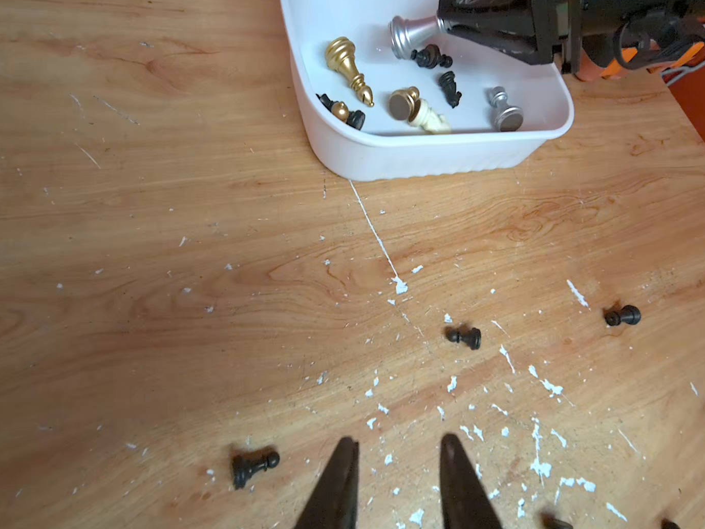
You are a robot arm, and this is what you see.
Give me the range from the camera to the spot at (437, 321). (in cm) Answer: It's about 25.7 centimetres away.
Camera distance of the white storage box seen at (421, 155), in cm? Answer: It's about 24.9 centimetres away.
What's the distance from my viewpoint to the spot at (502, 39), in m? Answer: Close to 0.240 metres.
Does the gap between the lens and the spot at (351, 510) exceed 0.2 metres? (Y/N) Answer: N
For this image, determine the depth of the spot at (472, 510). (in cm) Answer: Somewhere near 6.6 centimetres.
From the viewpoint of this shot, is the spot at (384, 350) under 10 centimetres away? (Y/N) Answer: N
